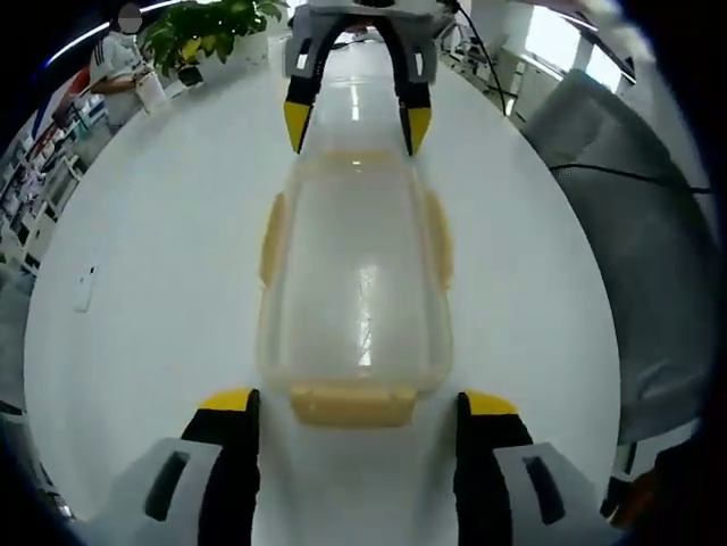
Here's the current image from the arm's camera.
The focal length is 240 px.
Between the yellow latch located at [352, 403] and the point at [392, 120], the one lying at greater depth is the point at [392, 120].
Between the point at [252, 215] and the point at [352, 76], the one lying at greater depth is the point at [352, 76].
Between the point at [403, 112] and the point at [535, 346], the one lying at greater depth is the point at [403, 112].
